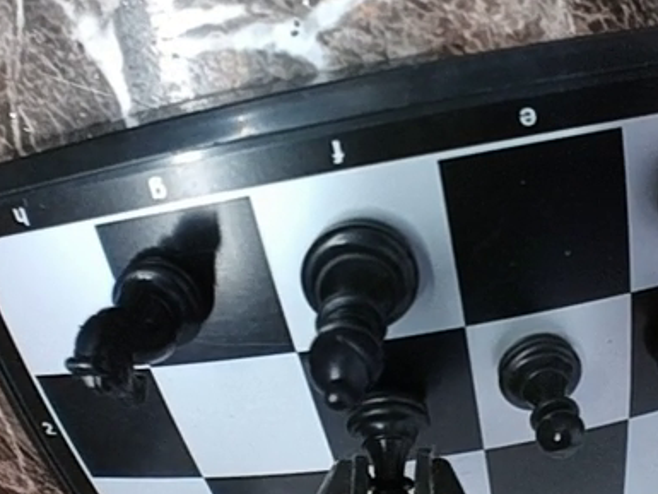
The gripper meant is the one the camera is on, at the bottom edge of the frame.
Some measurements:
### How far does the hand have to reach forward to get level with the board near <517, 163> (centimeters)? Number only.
2.4

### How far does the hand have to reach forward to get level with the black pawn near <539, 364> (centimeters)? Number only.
1.4

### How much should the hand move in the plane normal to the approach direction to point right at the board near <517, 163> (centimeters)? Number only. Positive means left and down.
(-2.0, -5.0)

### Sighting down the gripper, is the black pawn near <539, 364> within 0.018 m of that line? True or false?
false

